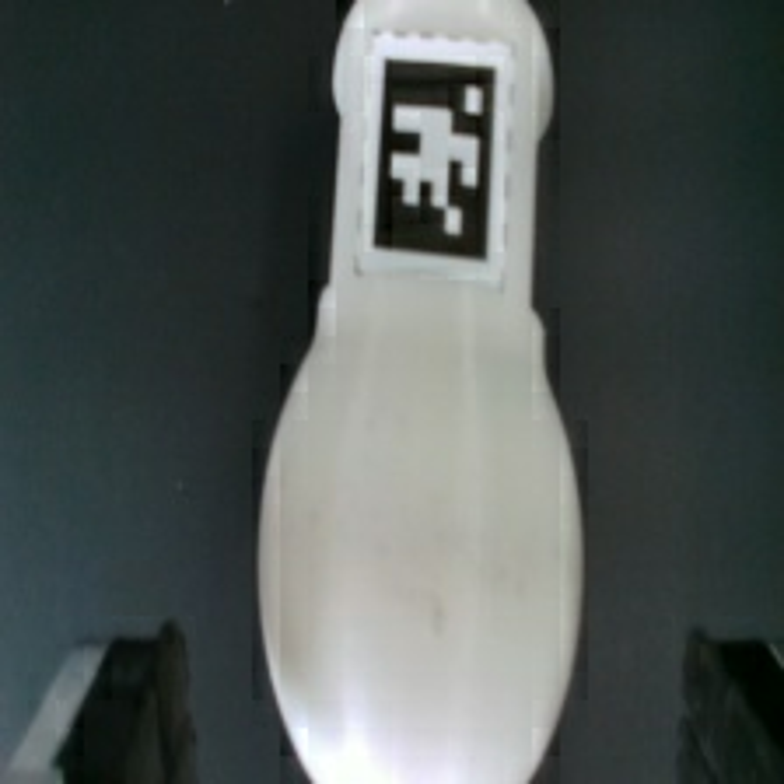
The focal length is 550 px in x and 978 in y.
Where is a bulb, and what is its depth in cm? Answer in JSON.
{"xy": [421, 558], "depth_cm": 8.3}
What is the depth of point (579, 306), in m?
0.140
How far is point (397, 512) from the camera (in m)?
0.083
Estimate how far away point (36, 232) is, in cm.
13.5
